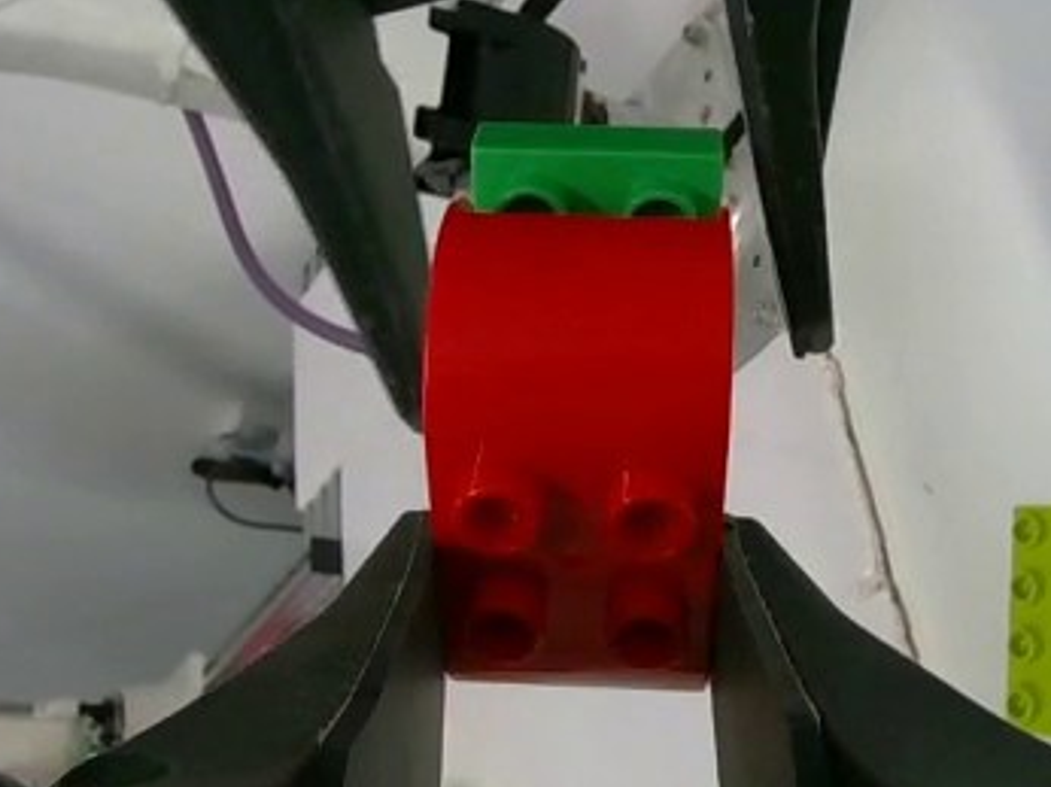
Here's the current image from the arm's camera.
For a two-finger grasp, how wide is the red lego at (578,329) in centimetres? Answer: 3.2
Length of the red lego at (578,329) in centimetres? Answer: 5.1
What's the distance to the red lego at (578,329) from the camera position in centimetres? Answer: 12.3
